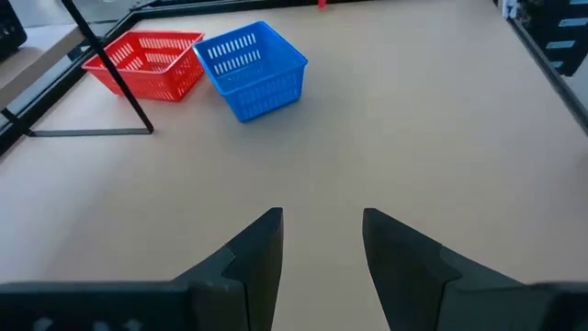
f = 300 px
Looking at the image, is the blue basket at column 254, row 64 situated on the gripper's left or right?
Left

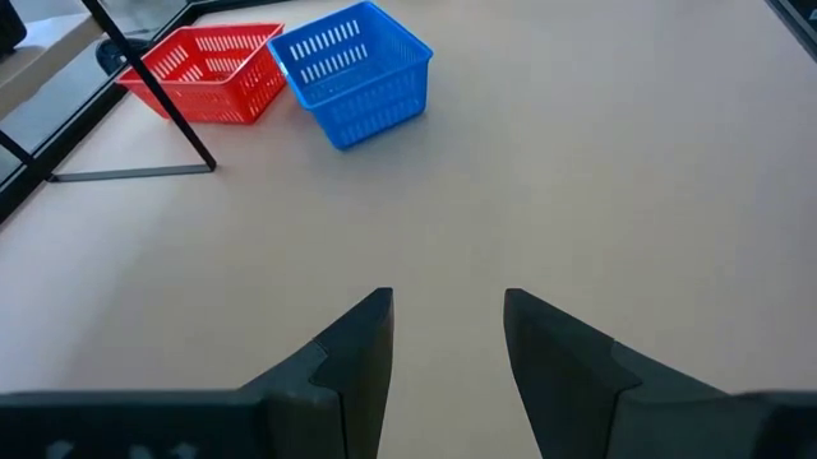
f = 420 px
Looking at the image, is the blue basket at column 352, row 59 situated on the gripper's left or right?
Left

